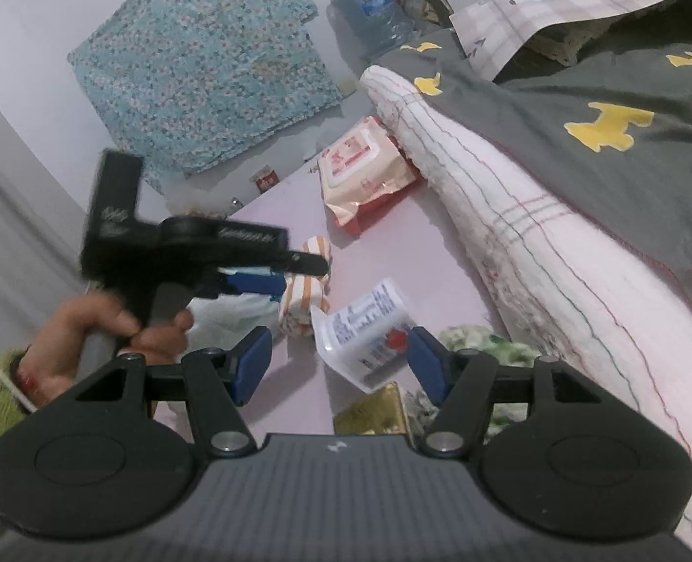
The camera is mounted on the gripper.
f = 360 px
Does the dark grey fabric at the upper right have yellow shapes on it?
Yes, the dark grey fabric has yellow shapes on it.

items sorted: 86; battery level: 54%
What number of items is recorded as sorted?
86 items

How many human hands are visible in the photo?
One hand

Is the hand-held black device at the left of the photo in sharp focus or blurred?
Blurred

Which sits further from the lens, the surface at (231, 181) or the small white packet near (366, 336)?
surface at (231, 181)

